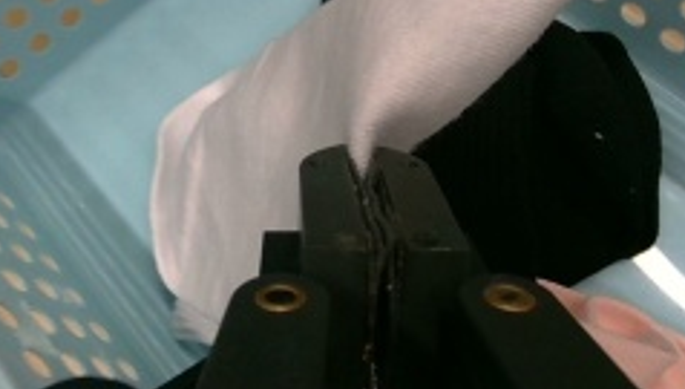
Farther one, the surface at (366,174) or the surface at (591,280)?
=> That's the surface at (591,280).
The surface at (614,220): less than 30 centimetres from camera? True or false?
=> true
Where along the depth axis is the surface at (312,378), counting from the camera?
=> Around 5.9 centimetres.
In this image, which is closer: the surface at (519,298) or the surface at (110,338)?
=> The surface at (519,298), it seems.
